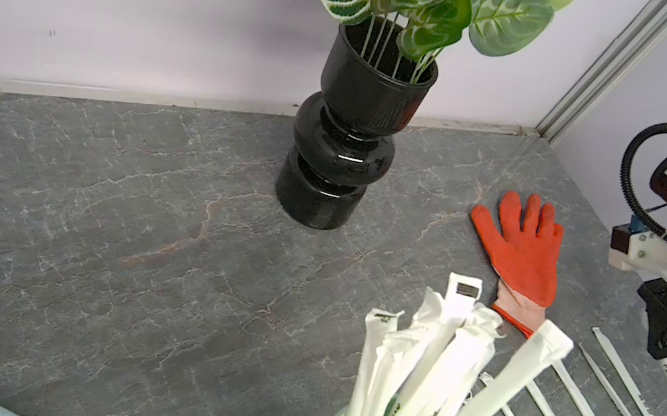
For this image, determine the depth of point (x=645, y=365). (in cm) Round it.
57cm

Could you figure out which of point (x=151, y=231) and point (x=282, y=92) is farther away?
Point (x=282, y=92)

Give me the range from the camera to point (x=123, y=372). (in cm) Round it.
32cm

